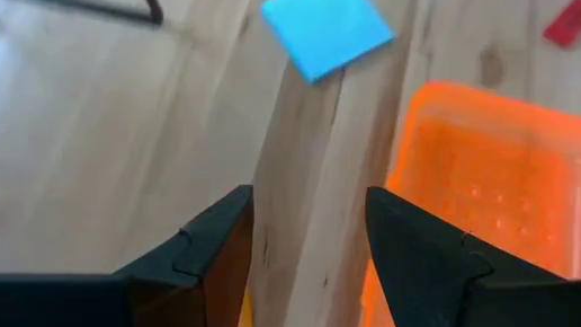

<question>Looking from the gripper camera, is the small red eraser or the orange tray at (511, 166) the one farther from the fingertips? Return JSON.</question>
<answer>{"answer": "small red eraser"}</answer>
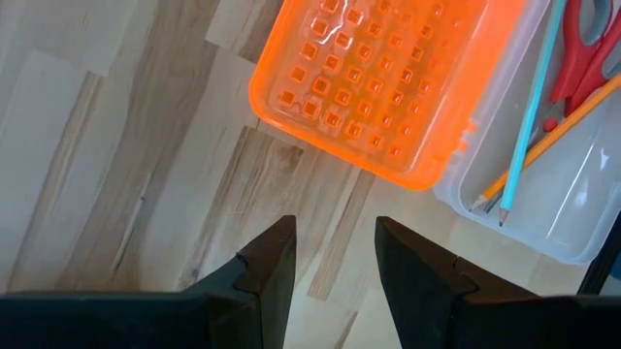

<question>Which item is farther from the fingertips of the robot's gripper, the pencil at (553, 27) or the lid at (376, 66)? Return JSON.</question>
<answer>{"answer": "pencil"}</answer>
